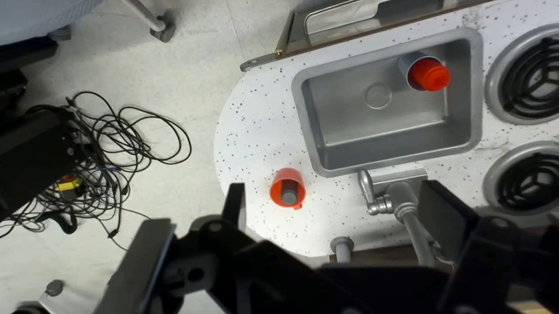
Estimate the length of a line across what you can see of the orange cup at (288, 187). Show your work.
Real span ≈ 5.5 cm
Edge pixels: (272, 182), (305, 193)
Apparent span = √((305 − 272)² + (193 − 182)²) = 35 px
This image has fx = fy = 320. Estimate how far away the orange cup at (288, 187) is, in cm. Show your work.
Distance from the camera = focal length × real span / apparent span = 320 × 5.5 / 35 = 50.3 cm
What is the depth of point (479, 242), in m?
0.099
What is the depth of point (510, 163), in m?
0.474
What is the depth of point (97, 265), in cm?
157.6
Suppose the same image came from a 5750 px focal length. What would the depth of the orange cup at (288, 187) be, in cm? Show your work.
Distance from the camera = focal length × real span / apparent span = 5750 × 5.5 / 35 = 903.6 cm
